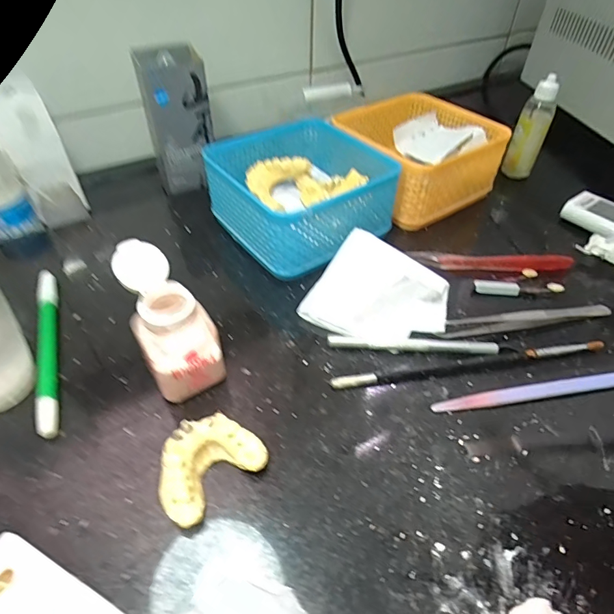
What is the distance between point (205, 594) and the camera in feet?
0.642

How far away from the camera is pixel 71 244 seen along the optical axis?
0.433 m

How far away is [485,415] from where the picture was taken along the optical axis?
261 mm

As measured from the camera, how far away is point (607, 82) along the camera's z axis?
56.8 centimetres

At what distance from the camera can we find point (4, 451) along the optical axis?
0.790 feet

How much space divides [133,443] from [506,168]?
49.2cm

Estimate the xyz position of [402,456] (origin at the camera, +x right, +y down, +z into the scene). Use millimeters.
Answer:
(55, 85, 244)

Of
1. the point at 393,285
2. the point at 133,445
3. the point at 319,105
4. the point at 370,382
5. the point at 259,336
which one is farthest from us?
the point at 319,105

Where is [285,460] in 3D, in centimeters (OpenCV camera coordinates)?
(-1.2, 8.7, 24.1)

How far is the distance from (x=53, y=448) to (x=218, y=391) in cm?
9.7

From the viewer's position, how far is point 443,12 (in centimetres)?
65.6

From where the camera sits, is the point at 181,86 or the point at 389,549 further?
the point at 181,86

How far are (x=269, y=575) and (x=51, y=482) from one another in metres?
0.128

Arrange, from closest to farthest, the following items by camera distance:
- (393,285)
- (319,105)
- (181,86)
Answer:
1. (393,285)
2. (181,86)
3. (319,105)

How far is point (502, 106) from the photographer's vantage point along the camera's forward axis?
728 mm

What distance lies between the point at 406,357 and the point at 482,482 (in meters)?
0.090

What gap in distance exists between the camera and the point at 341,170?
421 millimetres

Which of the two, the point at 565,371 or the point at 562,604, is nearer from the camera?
the point at 562,604

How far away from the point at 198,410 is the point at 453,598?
0.544 feet

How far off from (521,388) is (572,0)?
57.4cm

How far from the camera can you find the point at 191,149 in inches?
16.44

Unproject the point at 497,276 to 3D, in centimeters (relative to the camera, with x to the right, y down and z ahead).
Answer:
(16.1, -2.6, 35.9)

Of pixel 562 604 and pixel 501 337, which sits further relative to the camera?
pixel 501 337
